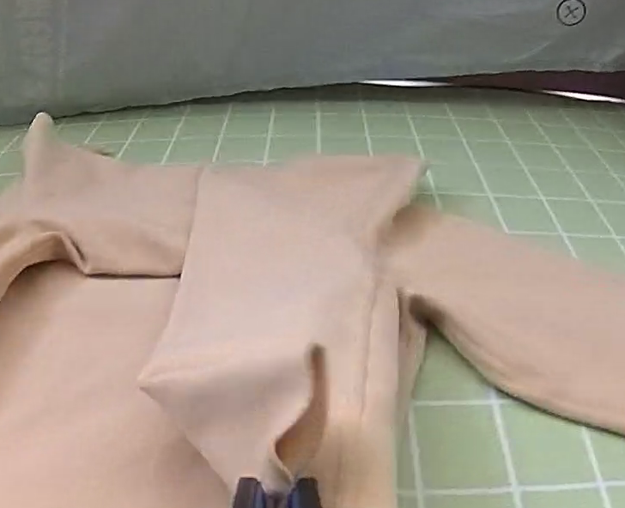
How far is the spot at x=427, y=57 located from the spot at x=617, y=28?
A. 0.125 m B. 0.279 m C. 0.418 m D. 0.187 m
D.
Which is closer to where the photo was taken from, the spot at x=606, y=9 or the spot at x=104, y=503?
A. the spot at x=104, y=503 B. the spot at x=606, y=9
A.
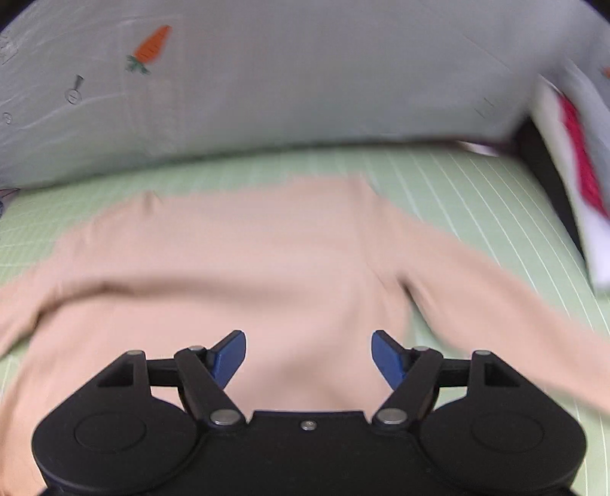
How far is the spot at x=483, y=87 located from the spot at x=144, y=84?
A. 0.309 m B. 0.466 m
B.
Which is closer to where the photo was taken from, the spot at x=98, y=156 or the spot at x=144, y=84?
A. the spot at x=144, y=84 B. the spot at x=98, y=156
A.
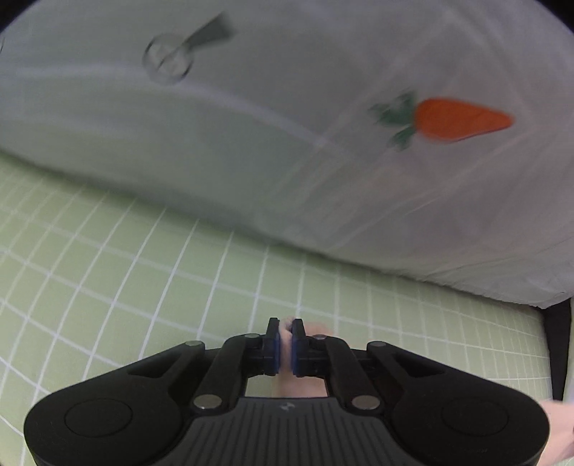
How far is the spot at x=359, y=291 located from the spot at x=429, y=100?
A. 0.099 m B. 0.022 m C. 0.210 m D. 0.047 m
C.
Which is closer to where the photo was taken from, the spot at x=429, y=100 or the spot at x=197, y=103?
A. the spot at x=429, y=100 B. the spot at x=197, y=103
A.
